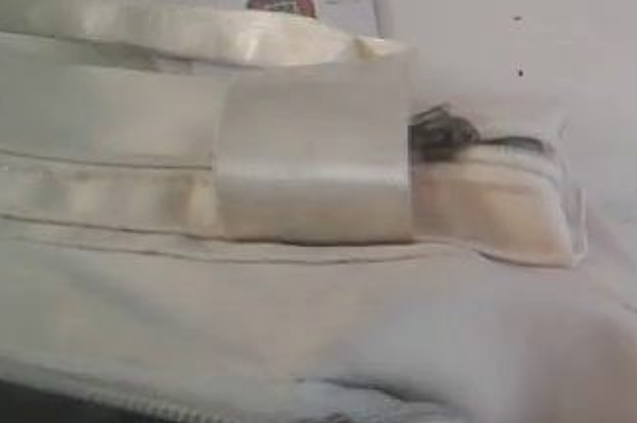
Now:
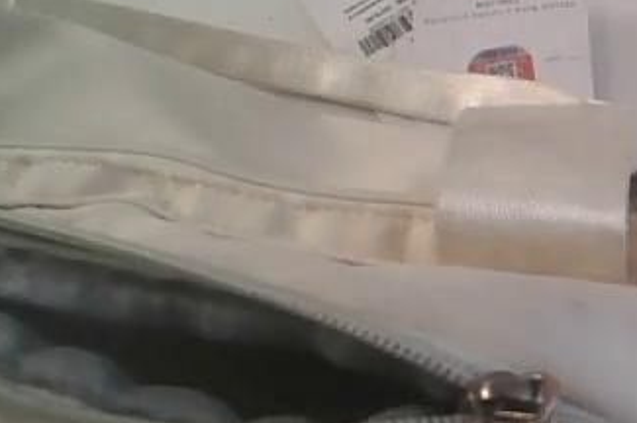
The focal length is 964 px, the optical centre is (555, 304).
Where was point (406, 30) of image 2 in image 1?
out of view
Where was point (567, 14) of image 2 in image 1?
out of view
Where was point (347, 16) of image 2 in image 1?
out of view
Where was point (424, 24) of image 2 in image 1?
out of view
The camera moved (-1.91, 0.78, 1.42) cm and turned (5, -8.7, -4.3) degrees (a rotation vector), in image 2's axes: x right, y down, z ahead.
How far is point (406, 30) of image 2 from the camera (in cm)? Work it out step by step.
In image 1: out of view, so can't triangulate
Depth ≈ 40.3 cm
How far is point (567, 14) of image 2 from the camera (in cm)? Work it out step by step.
In image 1: out of view, so can't triangulate
Depth ≈ 38.0 cm
